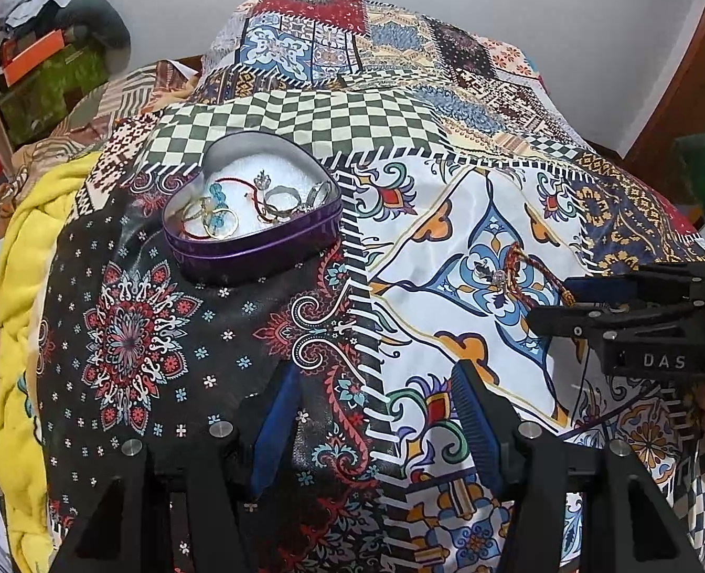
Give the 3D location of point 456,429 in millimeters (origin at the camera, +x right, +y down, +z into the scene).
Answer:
(47, 67, 133)

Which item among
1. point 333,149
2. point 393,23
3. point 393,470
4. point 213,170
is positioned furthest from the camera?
point 393,23

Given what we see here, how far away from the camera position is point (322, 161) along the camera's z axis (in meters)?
0.22

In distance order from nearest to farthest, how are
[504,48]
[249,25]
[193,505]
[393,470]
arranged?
[193,505] < [393,470] < [249,25] < [504,48]

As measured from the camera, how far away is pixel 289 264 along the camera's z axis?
0.581 feet

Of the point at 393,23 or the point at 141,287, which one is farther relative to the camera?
the point at 393,23

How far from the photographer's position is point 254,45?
1.252 feet

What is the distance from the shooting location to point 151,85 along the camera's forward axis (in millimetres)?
628

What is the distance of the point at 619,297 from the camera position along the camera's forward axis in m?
0.17

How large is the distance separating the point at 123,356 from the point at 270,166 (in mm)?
145

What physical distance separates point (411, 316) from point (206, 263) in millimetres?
109

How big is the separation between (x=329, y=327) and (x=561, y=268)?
0.18 metres

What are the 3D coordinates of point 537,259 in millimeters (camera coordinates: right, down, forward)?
(133, -20, 204)

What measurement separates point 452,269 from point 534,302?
0.198ft

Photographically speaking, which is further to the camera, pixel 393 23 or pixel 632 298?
pixel 393 23

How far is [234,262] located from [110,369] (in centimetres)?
10.4

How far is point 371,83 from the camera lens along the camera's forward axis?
36.3cm

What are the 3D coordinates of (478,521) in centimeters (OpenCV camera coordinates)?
(5.2, 10.2, 10.3)

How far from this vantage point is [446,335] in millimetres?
161

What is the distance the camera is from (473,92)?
1.625 feet

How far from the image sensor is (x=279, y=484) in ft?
0.35

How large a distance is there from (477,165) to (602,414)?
0.20 meters

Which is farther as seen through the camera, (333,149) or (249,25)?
(249,25)
